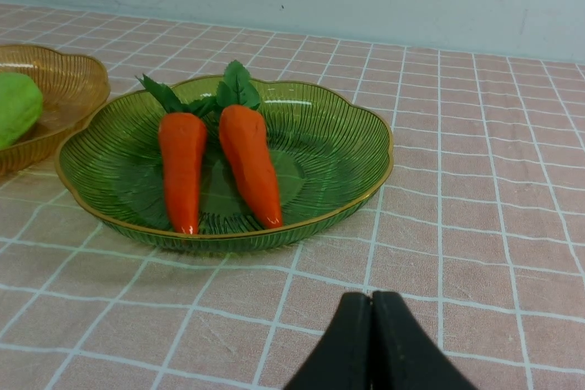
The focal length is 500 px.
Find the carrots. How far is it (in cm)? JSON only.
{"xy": [250, 159], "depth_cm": 38.9}
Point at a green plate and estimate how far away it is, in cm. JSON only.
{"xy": [332, 135], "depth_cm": 46.0}
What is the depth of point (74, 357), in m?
0.27
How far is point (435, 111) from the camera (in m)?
0.55
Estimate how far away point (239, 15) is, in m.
0.74
